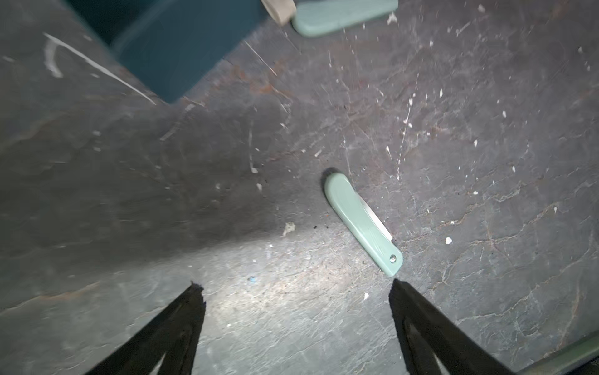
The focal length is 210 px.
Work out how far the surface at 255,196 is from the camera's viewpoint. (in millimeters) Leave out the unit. 160
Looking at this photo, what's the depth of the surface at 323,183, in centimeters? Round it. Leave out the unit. 17
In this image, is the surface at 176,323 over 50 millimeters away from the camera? yes
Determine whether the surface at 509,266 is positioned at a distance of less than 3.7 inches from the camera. no
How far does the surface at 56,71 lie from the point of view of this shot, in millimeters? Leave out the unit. 132
